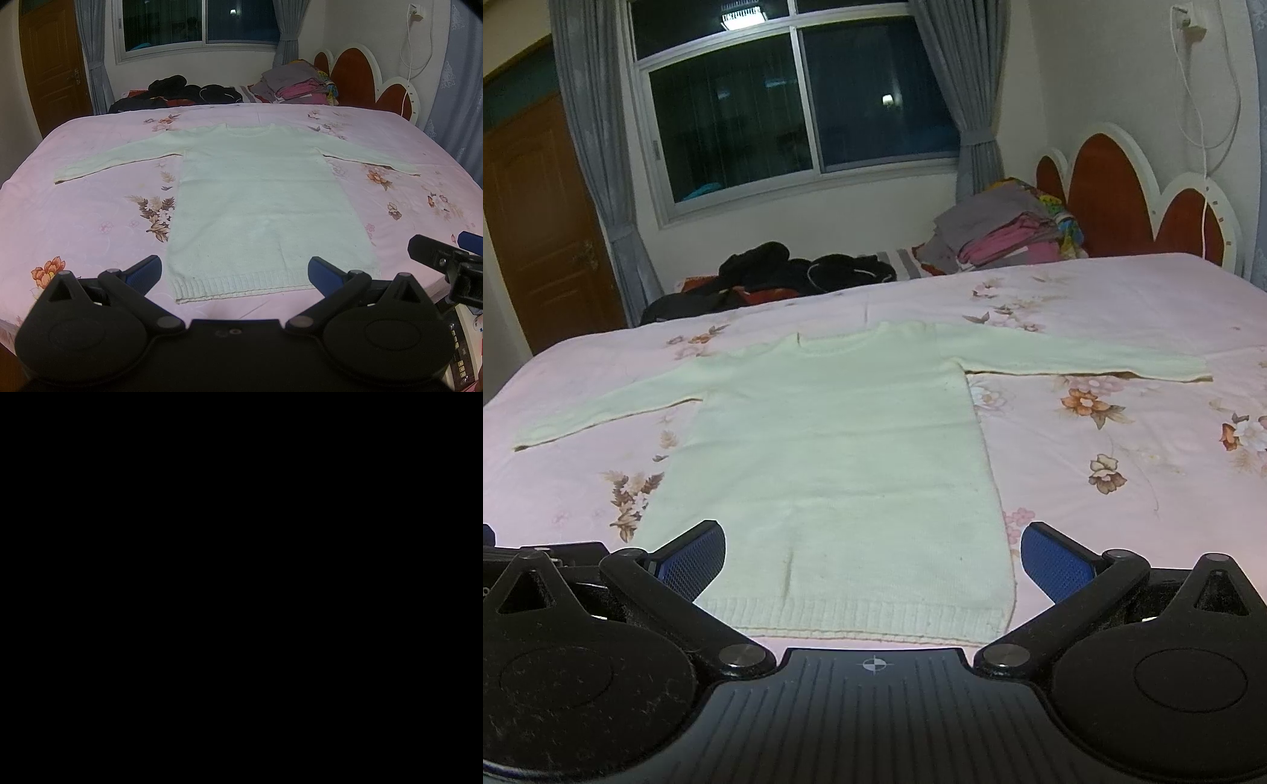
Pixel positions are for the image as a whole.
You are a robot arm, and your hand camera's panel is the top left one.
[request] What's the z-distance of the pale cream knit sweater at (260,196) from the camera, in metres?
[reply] Estimated at 0.437 m.
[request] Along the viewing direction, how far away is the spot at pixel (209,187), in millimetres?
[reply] Estimated at 449 mm.
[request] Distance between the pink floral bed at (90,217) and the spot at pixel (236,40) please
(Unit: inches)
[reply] Approximately 88.5 in.
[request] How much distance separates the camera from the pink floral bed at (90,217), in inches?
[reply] Somewhere near 14.5 in.
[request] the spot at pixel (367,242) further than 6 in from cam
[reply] yep
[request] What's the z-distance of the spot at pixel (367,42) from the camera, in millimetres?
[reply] Approximately 1203 mm.
